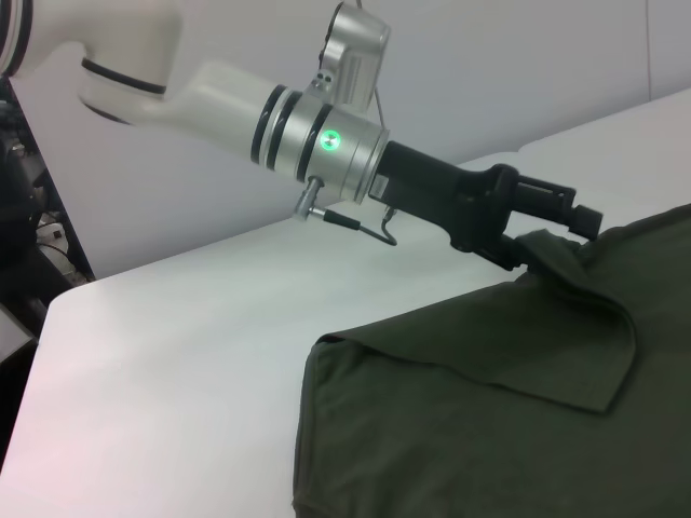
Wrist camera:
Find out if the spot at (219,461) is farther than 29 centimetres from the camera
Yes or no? Yes
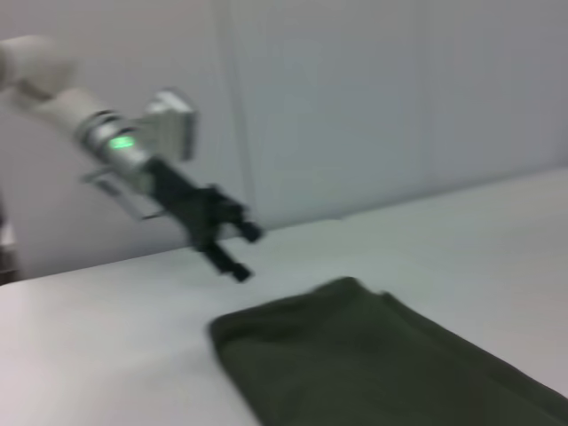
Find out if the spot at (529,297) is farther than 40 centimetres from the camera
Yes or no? Yes
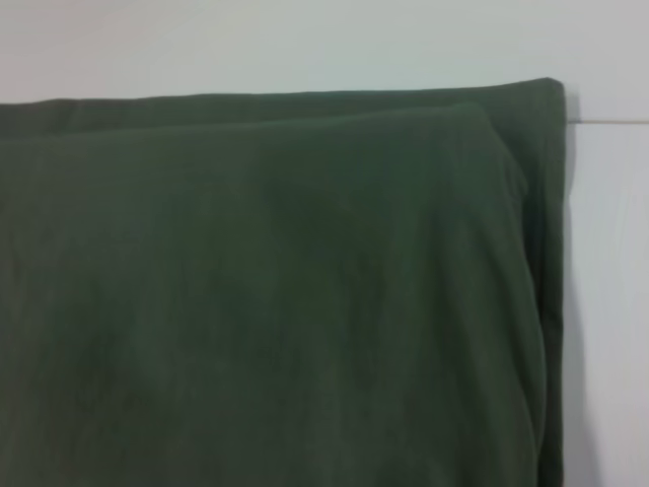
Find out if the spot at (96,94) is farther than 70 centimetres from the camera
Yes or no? No
